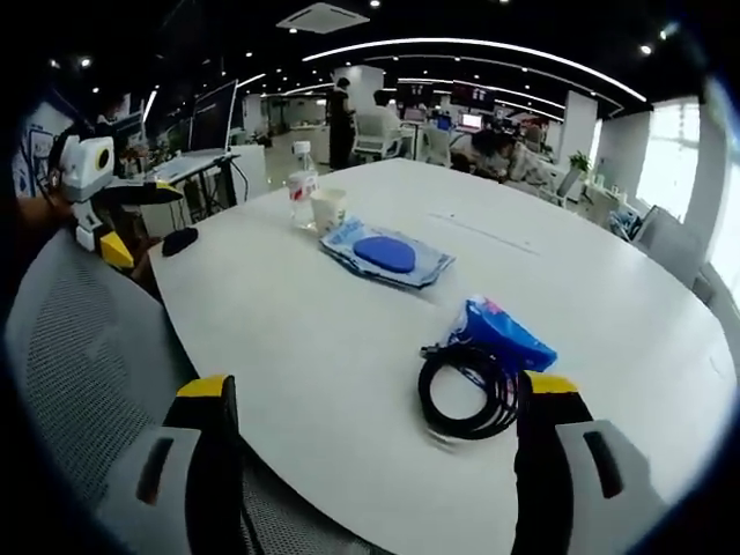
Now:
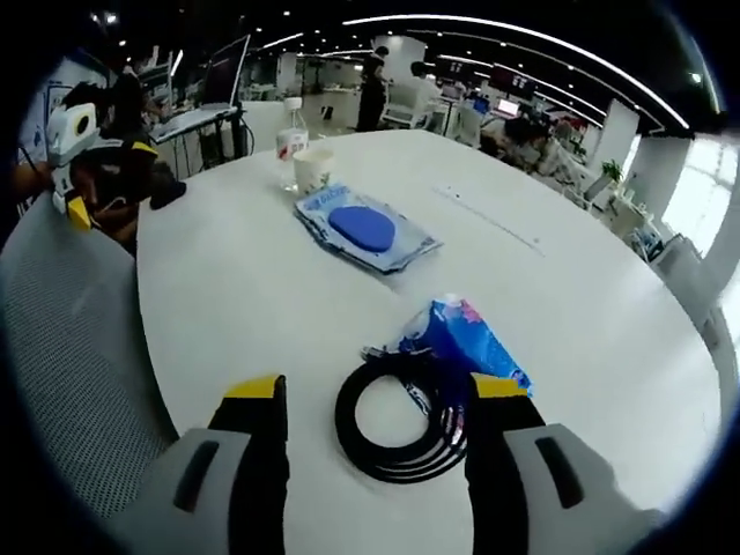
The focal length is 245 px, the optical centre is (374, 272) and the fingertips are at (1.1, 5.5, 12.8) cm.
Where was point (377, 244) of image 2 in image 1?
[404, 266]
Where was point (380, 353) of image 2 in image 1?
[436, 349]
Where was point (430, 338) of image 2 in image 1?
[471, 330]
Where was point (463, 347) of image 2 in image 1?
[498, 330]
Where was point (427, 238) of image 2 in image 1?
[442, 256]
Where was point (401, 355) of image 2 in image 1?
[453, 346]
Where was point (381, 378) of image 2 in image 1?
[443, 367]
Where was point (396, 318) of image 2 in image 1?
[437, 321]
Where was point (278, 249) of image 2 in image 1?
[316, 281]
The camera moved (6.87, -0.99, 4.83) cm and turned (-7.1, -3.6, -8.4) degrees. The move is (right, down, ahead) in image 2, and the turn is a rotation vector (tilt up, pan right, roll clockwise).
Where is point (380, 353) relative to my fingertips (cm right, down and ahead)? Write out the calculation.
In image 1: (436, 349)
Lens distortion: small
With the camera's turn undone = (436, 349) rotated by (7.1, 3.6, 8.4) degrees = (441, 327)
Shift in x = 441 - 380 = 61 px
Pixels from centre = 441 - 374 = 67 px
Depth = (focal length * move right - pixels from centre * move ahead) / shift = (245 * 6.87 - 67 * 4.83) / 61 = (1683.15 - 323.61) / 61 = 1359.54 / 61 = 22.3 cm
Right of the camera: about 0.6 cm
Down from the camera: about 7.6 cm
From the fingertips = (right, down, depth) - fingertips = (0.6, 7.6, 22.3) - (1.1, 5.5, 12.8) = (-0.5, 2.1, 9.5) cm
If I closed now, would that point be between the fingertips? no
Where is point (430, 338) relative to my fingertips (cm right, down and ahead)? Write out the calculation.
In image 1: (471, 330)
Lens distortion: too large to triangulate
Depth: about 21.5 cm
Right of the camera: about 5.1 cm
Down from the camera: about 6.0 cm
From the fingertips = (right, down, depth) - fingertips = (5.1, 6.0, 21.5) - (1.1, 5.5, 12.8) = (4.0, 0.5, 8.7) cm
If I closed now, would that point be between the fingertips? no
